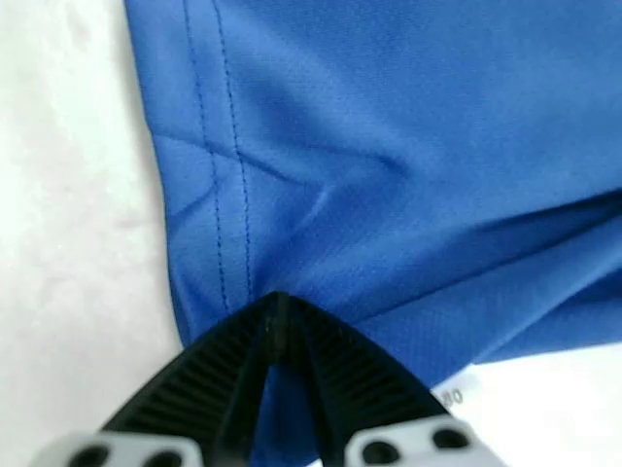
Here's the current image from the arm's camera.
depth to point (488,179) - 12 cm
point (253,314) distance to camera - 12 cm
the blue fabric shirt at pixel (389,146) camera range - 12 cm
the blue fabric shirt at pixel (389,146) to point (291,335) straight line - 6 cm
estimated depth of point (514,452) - 13 cm
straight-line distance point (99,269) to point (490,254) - 12 cm
